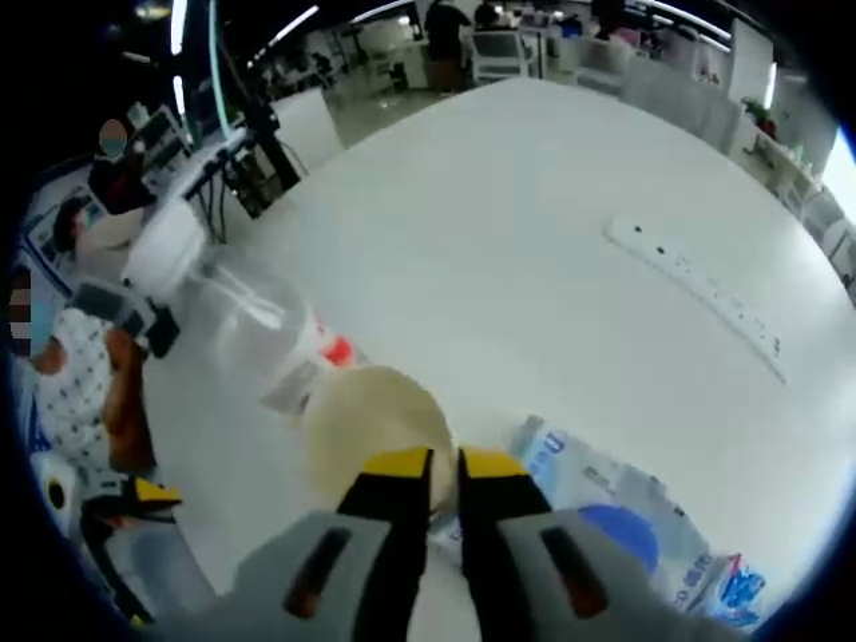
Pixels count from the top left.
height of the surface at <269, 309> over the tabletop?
Measured up from the tabletop, the surface at <269, 309> is at 125 mm.
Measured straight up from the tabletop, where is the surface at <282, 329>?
Relative to the tabletop, the height of the surface at <282, 329> is 117 mm.
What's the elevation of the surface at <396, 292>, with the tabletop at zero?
Measured up from the tabletop, the surface at <396, 292> is at 0 mm.
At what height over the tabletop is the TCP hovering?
The tool tip's height over the tabletop is 51 mm.
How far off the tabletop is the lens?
The lens's height over the tabletop is 190 mm.
